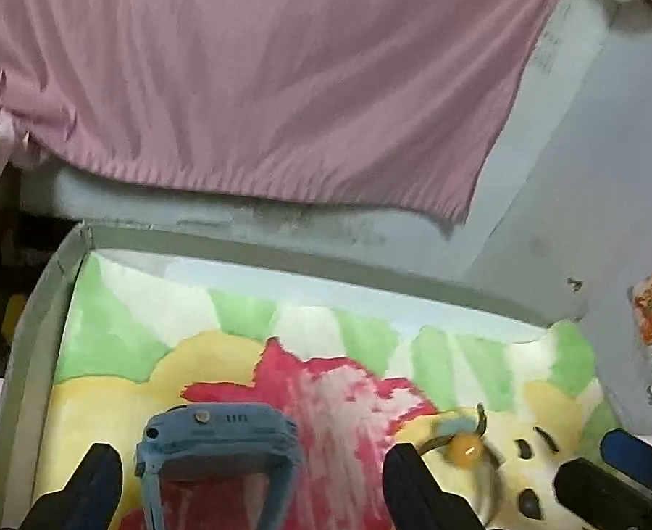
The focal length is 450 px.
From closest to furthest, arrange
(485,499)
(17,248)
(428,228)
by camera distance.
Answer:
1. (485,499)
2. (17,248)
3. (428,228)

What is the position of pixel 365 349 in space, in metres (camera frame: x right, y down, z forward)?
(0.023, 0.047, 0.252)

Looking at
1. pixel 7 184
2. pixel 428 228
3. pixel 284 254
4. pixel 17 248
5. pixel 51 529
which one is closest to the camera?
pixel 51 529

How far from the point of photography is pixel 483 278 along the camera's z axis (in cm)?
144.4

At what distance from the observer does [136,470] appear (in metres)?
0.128

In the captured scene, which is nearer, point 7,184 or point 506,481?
point 506,481

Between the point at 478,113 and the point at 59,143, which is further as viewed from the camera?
the point at 478,113

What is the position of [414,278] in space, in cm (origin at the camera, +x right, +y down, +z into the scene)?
(5.7, 0.7, 28.0)

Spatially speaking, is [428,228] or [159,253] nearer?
[159,253]

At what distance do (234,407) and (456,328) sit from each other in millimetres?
208

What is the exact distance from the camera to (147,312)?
20.1 centimetres

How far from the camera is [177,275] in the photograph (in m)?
0.223

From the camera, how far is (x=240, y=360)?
8.17 inches

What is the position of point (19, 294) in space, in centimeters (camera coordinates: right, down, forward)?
(-79.6, 5.1, 96.9)

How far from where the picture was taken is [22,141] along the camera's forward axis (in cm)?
79.2

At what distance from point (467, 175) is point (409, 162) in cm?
18.5

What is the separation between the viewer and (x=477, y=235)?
4.651 feet

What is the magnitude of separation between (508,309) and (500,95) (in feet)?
3.204

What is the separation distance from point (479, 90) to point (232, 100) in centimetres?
62.7

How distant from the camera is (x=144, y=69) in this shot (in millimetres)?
895

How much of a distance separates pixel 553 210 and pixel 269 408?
1291 millimetres

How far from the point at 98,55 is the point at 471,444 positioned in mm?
1035

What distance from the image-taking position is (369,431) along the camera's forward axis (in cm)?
20.3
